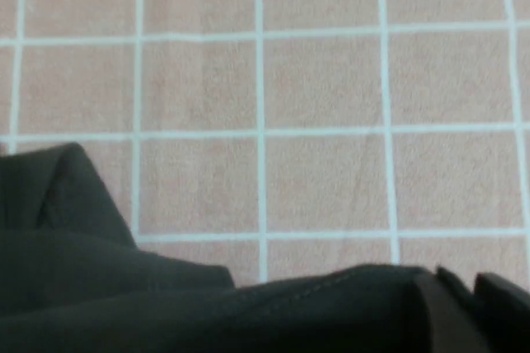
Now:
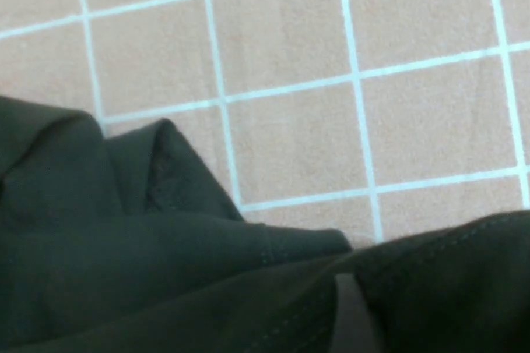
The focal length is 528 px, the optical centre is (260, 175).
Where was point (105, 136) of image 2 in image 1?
[10, 151]
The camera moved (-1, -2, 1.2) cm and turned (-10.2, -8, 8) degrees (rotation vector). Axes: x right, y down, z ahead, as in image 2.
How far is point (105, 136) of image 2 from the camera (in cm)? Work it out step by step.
In image 1: (10, 151)
Lens distortion: small
Without the rotation = (10, 151) rotated by (10.2, 8, -8) degrees = (84, 88)
Disparity in y = 88 - 136 = -48 px
Pixels from centre = 88 - 175 = -87 px
Depth = (focal length · move down - pixels from centre · move ahead) / disparity = (528 · (-2) - (-87) · 1.2) / (-48) = (-1056 - (-104.4)) / (-48) = -951.6 / (-48) = 19.8 cm
